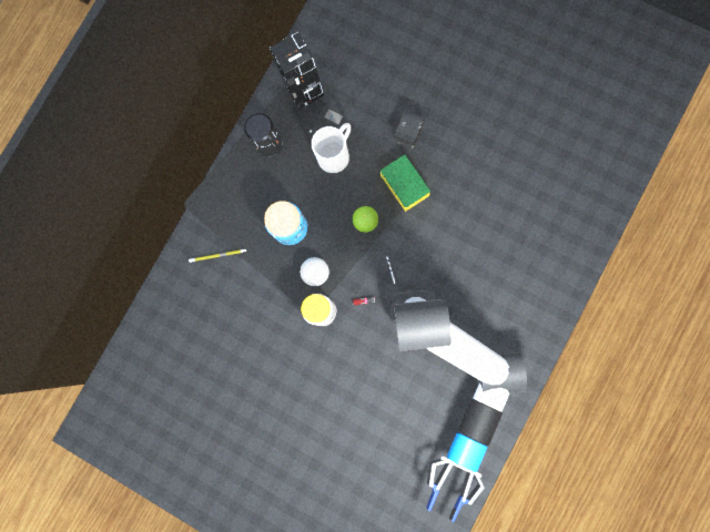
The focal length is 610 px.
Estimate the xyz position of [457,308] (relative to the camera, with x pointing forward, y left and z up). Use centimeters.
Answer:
(142.0, -23.9, -10.0)

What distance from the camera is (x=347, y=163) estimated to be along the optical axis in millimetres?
1480

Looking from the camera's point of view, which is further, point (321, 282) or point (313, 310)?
point (321, 282)

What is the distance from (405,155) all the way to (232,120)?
0.832m

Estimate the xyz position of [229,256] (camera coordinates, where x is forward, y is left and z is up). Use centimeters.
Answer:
(147.3, 30.5, 2.3)

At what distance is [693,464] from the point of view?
1.988 m

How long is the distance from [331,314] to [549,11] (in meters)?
0.920

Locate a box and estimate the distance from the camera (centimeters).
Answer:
[297,70], 132.5 centimeters

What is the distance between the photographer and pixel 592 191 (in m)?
1.434

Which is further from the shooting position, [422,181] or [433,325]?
[422,181]

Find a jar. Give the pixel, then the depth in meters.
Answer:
[285,223], 1.356 meters

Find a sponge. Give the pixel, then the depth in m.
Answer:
(405,182), 1.425 m

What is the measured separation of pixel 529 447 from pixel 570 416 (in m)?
0.172

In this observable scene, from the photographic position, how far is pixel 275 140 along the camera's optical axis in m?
1.428

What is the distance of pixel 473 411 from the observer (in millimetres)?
1246

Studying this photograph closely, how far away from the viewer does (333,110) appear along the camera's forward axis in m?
1.500

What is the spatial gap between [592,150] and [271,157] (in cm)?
77.3

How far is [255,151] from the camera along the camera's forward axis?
1501 mm

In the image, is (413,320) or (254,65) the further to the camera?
(254,65)

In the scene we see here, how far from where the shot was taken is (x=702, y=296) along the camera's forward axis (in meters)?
2.055
